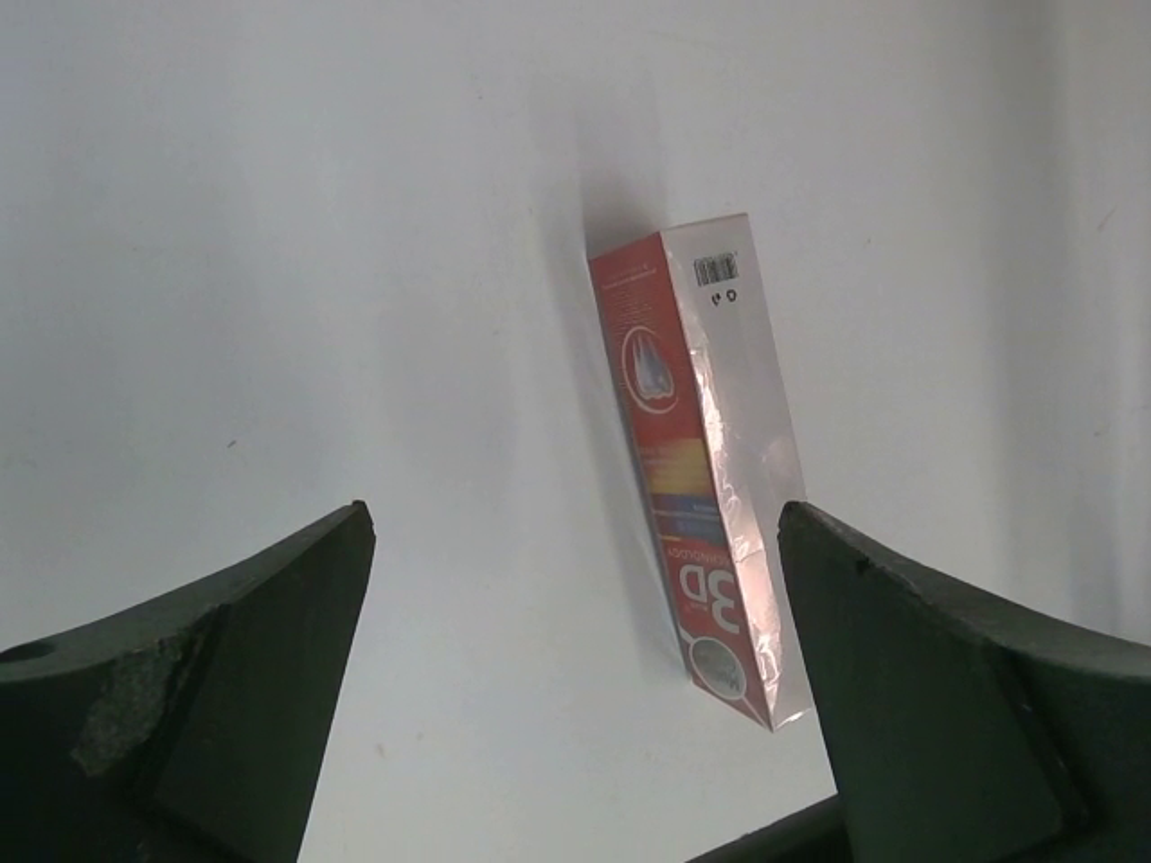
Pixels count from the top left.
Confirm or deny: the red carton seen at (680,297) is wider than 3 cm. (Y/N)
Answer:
Y.
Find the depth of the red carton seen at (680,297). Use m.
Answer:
About 0.245 m.
